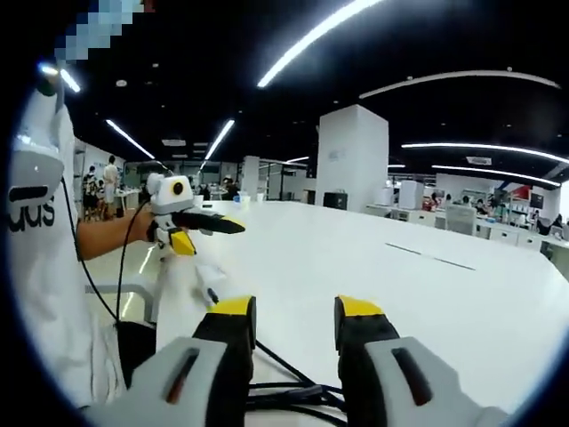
Which one is closer to the lens, the spot at (140, 220) or the spot at (417, 238), in this image?

spot at (140, 220)

Along the optical axis, what's the offset from the spot at (324, 260) to the spot at (352, 140)? (in cm)

263.9

What's the z-distance of the spot at (168, 255) from the camera? (in cm)

33.4

